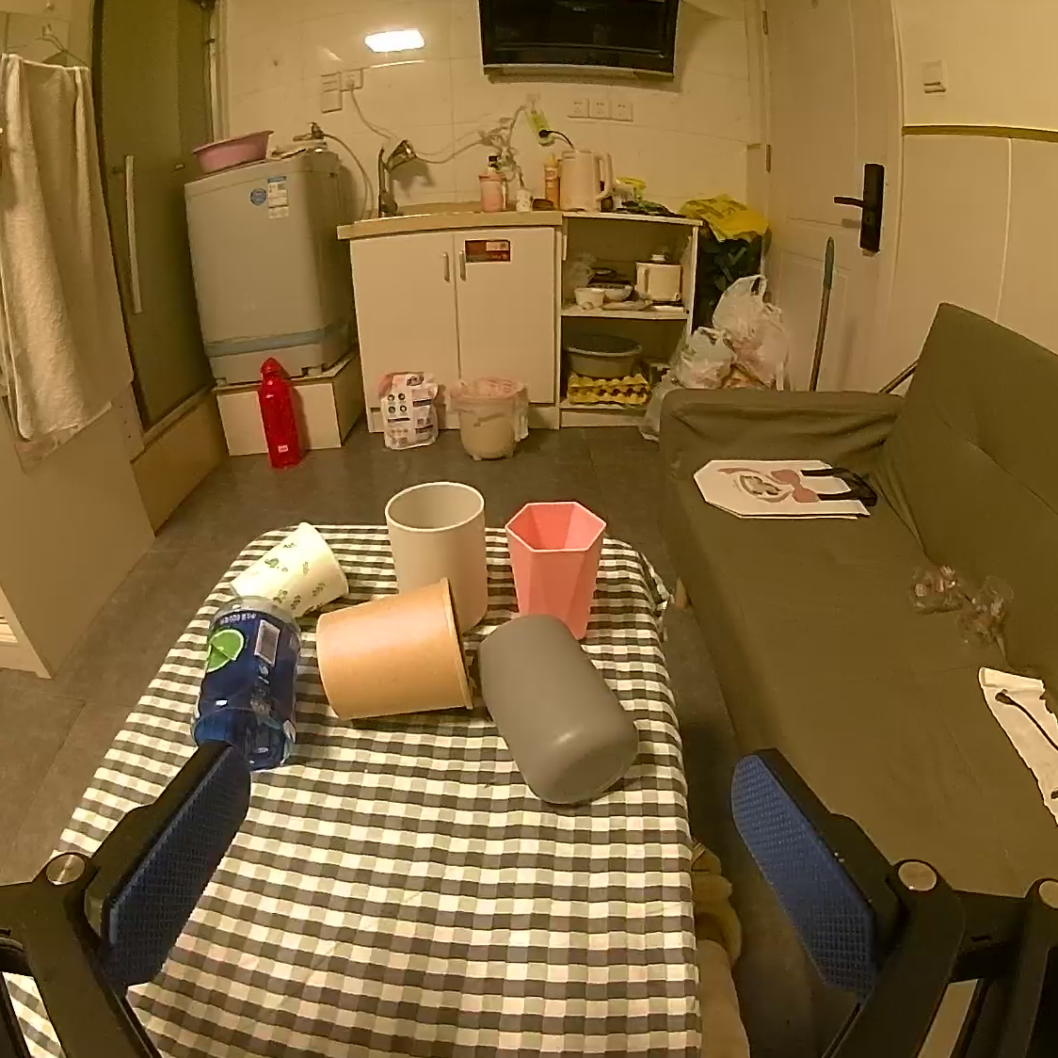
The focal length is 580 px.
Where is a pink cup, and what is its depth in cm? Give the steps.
Pixel: (559, 578)
Edges: (511, 559), (596, 574)
Size in the image = sqrt((596 - 511)^2 + (574 - 559)^2) = 86 px
Actual size: about 5.9 cm
Distance from the camera = focal length * actual size / size in the image = 580 * 5.9 / 86 = 39.8 cm
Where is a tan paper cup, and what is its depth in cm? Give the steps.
Pixel: (387, 654)
Edges: (379, 599), (401, 713)
Size in the image = sqrt((401 - 379)^2 + (713 - 599)^2) = 116 px
Actual size: about 7.3 cm
Distance from the camera = focal length * actual size / size in the image = 580 * 7.3 / 116 = 36.5 cm
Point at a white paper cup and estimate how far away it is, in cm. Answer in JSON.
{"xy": [297, 573], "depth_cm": 44.0}
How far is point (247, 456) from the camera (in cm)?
203.5
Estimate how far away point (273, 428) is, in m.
1.86
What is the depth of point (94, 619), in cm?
126.7
